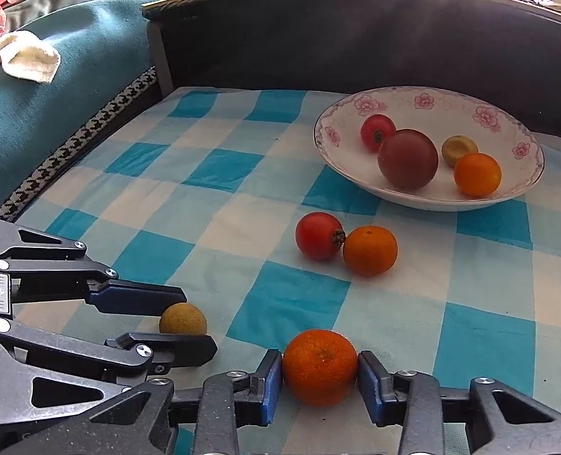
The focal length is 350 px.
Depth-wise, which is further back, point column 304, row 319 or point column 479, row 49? point column 479, row 49
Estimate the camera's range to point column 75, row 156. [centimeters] 36.3
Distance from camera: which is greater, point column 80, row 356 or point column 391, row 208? point column 391, row 208
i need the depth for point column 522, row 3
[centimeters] 19.3
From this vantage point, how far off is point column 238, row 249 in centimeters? 22.6
